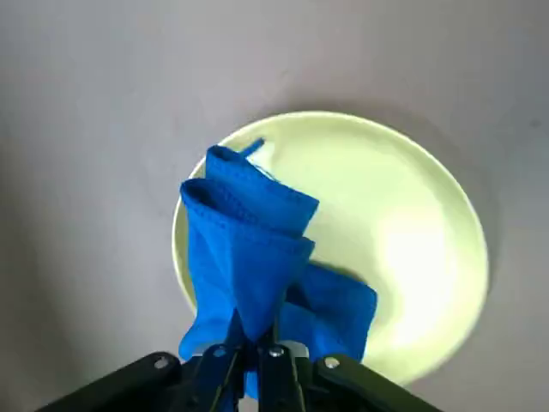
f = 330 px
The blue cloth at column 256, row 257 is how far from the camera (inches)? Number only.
5.2
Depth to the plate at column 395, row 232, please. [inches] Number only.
7.4
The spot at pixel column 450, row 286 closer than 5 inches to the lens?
No.
